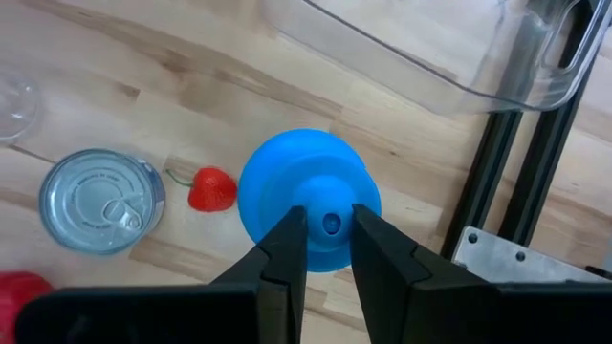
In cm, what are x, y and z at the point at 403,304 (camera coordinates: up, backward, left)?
(-2.8, -6.3, -2.0)

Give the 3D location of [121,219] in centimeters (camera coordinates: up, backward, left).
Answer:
(-3.9, -24.6, 14.5)

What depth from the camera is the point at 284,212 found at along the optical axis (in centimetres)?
11.2

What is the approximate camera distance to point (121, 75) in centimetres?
27.3

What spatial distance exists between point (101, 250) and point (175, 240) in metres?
0.057

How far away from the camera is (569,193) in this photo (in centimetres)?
33.1

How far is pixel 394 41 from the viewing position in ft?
0.996

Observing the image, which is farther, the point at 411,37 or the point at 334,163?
the point at 411,37

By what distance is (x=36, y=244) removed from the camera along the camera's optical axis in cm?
26.7

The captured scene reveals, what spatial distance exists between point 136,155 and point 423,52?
0.289 metres

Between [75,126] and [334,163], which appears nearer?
[334,163]

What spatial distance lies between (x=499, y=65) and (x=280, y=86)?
0.739ft

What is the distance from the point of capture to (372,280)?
81mm

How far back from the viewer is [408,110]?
0.307m

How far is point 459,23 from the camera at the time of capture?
0.313 m

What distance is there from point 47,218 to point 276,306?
273 millimetres

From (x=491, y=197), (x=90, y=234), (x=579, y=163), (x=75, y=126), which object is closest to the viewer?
(x=90, y=234)

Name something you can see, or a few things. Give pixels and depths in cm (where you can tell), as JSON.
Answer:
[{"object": "small red strawberry", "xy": [211, 189], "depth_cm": 25.6}, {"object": "small knob", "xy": [331, 225], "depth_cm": 10.3}, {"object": "clear bin", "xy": [420, 48]}, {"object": "silver can", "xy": [100, 202], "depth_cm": 24.4}, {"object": "blue round toy", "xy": [308, 195], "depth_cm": 10.9}]
